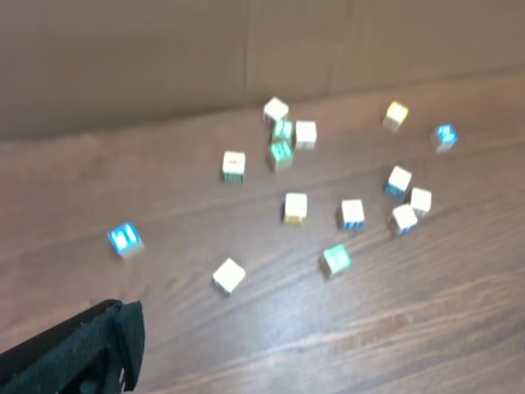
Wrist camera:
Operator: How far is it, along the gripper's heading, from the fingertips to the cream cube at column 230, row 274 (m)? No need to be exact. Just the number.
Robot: 0.33
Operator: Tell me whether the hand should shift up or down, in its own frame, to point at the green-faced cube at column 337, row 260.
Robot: down
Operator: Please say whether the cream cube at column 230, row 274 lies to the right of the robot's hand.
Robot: no
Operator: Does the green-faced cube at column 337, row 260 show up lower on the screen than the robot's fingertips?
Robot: no
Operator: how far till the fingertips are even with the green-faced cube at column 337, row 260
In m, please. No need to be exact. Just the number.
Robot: 0.36
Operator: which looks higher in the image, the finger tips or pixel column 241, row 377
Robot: the finger tips
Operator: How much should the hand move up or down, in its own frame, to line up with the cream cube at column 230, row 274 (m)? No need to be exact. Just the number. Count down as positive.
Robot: 0.25
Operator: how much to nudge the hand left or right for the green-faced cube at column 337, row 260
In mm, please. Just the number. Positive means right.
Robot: 22
